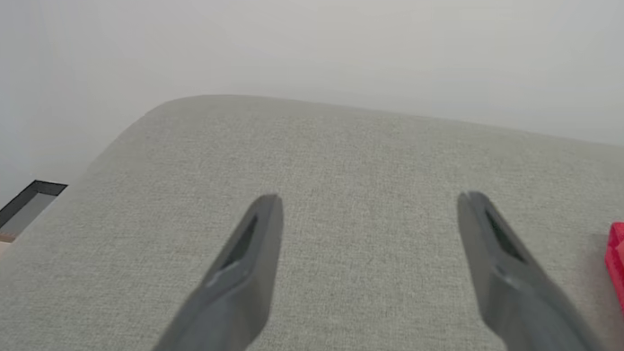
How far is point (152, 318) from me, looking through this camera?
11.4 in
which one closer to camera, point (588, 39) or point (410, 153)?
Point (410, 153)
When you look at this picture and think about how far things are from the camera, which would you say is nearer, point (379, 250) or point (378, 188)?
Point (379, 250)
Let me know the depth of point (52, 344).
11.0 in
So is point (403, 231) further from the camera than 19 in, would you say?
No
